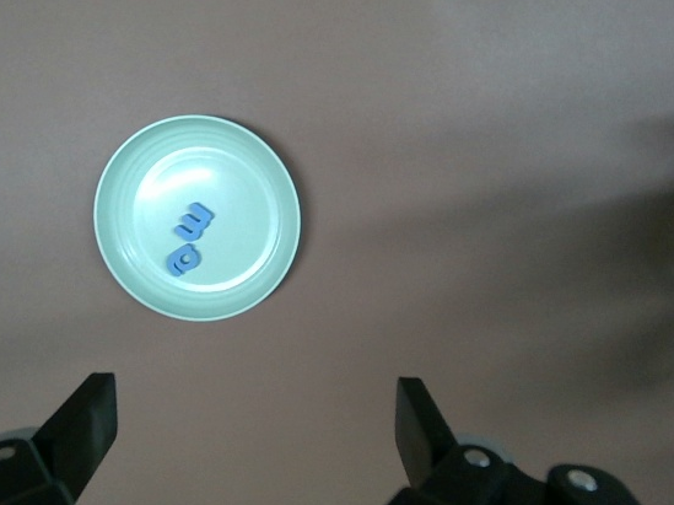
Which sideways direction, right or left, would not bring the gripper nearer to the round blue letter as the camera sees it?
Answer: Right.
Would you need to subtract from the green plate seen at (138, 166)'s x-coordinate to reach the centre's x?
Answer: No.
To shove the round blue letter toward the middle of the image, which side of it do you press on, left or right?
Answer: Left.
